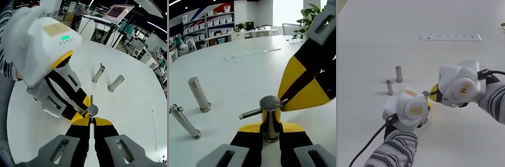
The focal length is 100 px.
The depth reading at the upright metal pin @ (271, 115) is 0.083 metres.
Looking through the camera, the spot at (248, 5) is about 4.091 metres away.
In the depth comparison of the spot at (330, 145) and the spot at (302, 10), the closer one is the spot at (330, 145).
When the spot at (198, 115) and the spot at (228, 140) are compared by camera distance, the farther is the spot at (198, 115).
